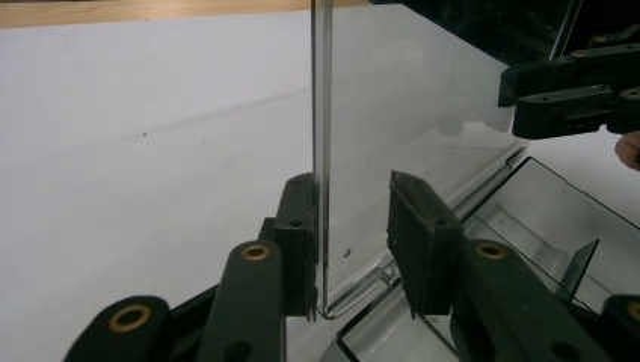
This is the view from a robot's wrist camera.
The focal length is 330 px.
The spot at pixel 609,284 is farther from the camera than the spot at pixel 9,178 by 1.6 inches.
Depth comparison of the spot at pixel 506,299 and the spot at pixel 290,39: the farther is the spot at pixel 290,39.
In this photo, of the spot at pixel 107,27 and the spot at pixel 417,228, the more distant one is the spot at pixel 107,27.
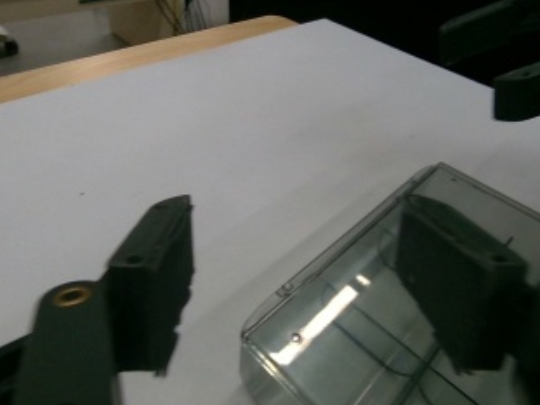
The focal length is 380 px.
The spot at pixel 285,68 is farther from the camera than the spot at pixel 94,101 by 3.8 inches.
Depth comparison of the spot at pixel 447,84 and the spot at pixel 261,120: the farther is the spot at pixel 447,84.
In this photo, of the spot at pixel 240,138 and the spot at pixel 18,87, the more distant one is the spot at pixel 18,87.
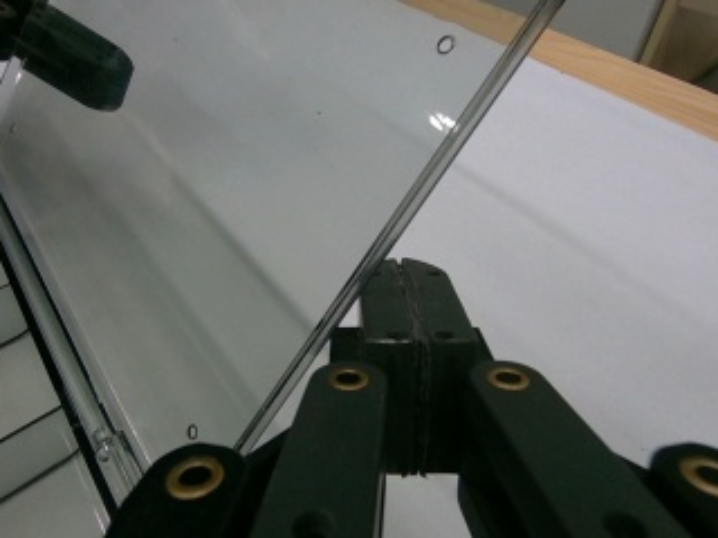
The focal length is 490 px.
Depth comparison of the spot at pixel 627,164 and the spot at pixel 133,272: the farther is the spot at pixel 627,164.
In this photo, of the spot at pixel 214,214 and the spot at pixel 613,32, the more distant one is the spot at pixel 613,32.
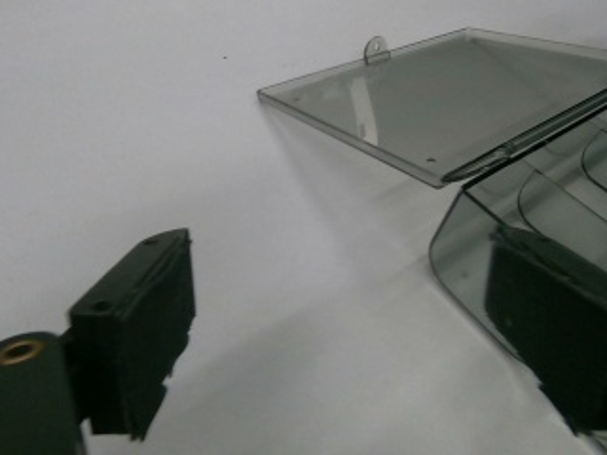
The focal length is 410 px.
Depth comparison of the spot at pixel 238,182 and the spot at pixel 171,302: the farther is the spot at pixel 238,182.
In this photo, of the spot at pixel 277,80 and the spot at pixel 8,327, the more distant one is the spot at pixel 277,80.
